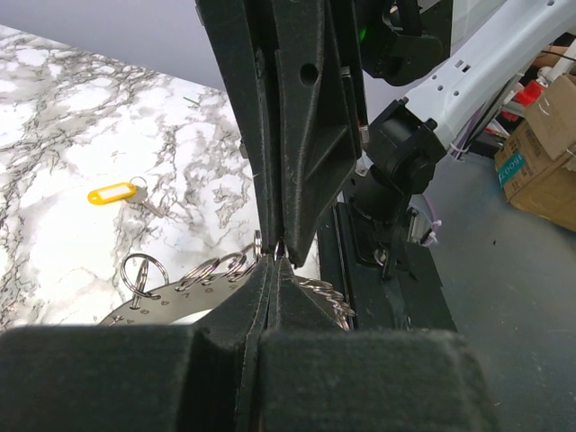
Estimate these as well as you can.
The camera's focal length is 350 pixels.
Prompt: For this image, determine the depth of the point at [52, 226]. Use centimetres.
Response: It's about 33 cm away.

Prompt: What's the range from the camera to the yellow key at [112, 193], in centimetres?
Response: I'd estimate 37 cm.

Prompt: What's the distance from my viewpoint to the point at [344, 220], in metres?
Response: 0.47 m or so.

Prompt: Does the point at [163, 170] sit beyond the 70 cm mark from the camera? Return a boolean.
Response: False

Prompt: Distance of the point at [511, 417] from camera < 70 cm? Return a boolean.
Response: True

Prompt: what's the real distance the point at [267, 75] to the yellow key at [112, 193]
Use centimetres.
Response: About 28 cm apart.

